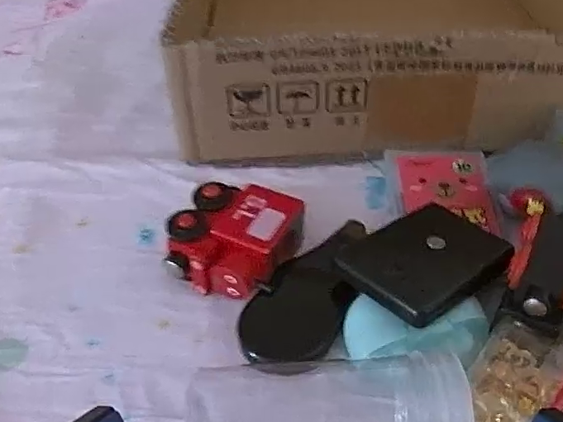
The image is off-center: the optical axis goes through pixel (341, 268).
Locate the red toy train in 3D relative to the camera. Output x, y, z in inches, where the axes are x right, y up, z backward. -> (-1.7, 0.4, -10.2)
